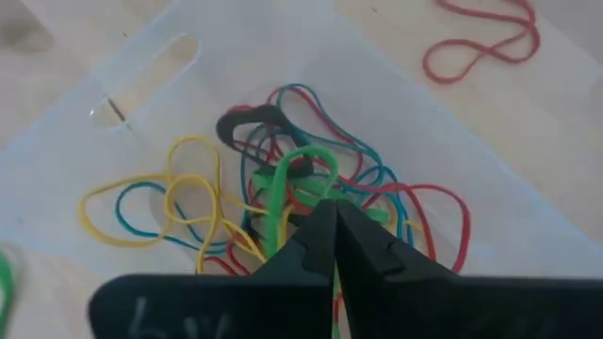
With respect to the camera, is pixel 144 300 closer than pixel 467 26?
Yes

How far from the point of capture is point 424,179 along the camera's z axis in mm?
183

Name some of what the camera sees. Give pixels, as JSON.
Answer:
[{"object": "green band", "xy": [297, 174]}]

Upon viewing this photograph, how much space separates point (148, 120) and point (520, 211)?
0.759 feet

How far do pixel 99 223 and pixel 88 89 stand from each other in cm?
8.5

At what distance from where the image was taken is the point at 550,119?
18.8 cm

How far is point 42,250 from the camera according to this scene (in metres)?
0.179

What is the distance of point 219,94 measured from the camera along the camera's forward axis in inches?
7.54

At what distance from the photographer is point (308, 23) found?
0.649ft

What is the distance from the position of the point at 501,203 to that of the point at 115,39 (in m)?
0.262

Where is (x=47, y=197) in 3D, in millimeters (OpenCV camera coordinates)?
(-153, 17, 183)

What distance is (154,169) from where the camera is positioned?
0.185 m

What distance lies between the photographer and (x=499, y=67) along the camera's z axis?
0.632ft

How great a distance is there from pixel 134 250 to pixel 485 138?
0.724 feet

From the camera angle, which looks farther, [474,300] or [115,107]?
[115,107]

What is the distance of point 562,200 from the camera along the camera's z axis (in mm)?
181

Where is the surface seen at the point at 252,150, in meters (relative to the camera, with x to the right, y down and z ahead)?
(-0.029, -0.012, 0.184)
